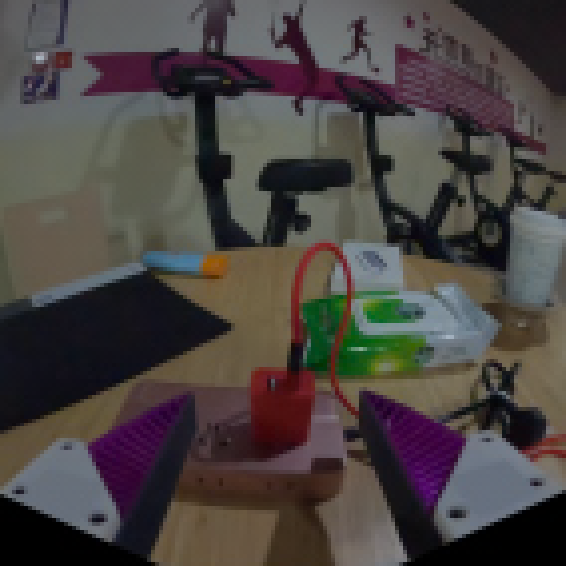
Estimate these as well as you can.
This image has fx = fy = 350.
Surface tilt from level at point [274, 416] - 90°
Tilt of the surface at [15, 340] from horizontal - 4°
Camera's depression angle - 23°
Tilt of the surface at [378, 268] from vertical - 88°
